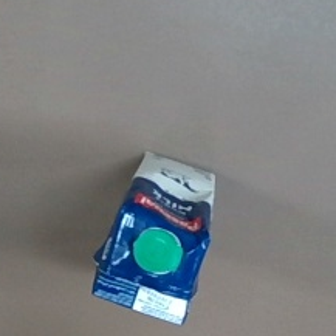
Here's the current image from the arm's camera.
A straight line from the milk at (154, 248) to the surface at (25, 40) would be 288 millimetres long.
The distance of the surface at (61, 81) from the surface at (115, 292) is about 258 millimetres.
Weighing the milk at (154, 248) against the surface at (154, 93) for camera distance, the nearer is the milk at (154, 248).
